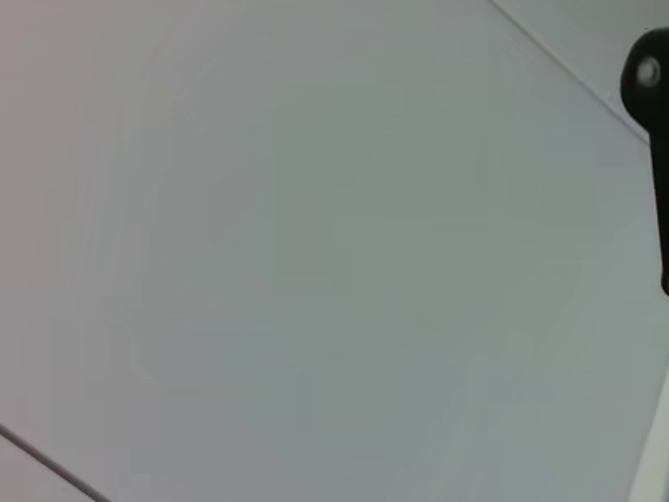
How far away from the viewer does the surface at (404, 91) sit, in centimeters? 48.9 centimeters
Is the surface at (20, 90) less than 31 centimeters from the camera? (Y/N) N
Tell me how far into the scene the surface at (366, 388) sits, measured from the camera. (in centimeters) 44.5 centimeters
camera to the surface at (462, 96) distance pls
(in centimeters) 50.5 centimeters
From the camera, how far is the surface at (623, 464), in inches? 20.0 inches
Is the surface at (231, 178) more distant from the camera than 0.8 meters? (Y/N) N
